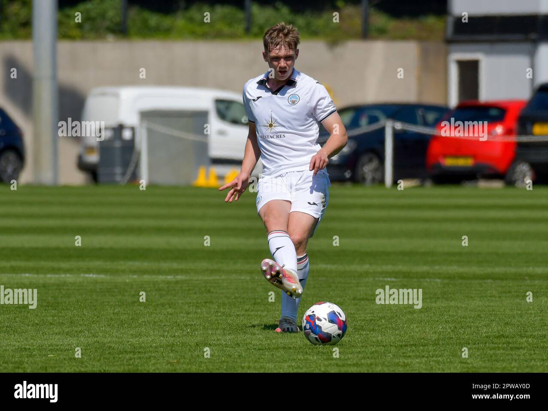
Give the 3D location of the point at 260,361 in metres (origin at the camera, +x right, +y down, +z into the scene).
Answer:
(-0.08, 0.90, 6.96)

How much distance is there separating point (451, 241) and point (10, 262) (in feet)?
18.3

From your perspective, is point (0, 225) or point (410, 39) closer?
point (0, 225)

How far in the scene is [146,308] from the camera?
31.2 feet

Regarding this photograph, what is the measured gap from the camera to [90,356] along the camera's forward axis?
284 inches

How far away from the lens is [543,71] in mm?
33356

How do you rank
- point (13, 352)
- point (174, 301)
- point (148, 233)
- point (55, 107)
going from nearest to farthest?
point (13, 352) → point (174, 301) → point (148, 233) → point (55, 107)

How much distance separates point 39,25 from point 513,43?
13.5m

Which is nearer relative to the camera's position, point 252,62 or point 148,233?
point 148,233

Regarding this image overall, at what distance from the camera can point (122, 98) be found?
27120 mm

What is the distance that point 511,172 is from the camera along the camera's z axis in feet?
78.8

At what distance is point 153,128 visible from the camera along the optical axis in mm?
26933

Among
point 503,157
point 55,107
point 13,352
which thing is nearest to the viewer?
point 13,352

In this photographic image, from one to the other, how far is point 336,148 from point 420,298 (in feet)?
8.60

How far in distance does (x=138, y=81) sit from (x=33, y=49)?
4.37 m

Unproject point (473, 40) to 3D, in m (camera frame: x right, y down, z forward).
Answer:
(5.64, -4.68, 34.26)

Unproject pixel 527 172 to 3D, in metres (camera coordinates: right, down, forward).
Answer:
(5.05, -0.65, 24.12)

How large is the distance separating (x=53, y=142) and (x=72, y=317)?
1950cm

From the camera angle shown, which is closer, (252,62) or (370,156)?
(370,156)

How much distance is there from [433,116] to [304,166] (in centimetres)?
1891

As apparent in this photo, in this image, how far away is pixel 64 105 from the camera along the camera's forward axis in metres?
34.0

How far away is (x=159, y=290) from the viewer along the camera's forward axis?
35.1 ft

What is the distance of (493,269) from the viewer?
12371 millimetres
